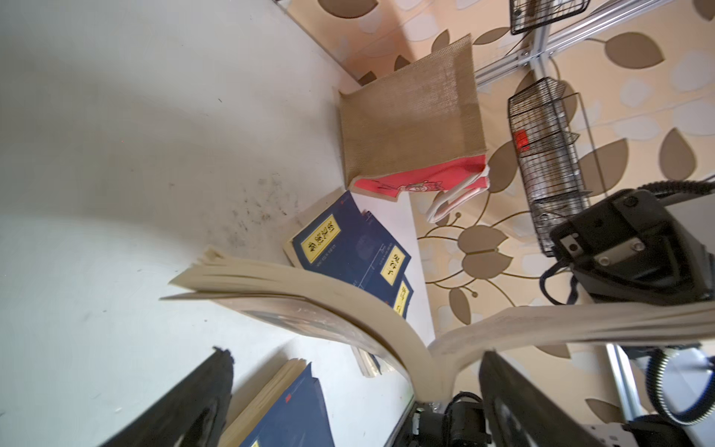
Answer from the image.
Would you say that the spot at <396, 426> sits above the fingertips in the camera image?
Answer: No
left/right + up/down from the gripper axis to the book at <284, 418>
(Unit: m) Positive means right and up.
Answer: -0.069, -0.175
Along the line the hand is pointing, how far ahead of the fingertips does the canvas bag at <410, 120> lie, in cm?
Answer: 39.9
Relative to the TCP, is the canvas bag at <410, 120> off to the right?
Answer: Yes
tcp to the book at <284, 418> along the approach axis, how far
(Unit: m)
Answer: 0.071
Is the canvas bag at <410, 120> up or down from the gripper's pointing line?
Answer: up
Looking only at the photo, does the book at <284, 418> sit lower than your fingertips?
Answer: Yes
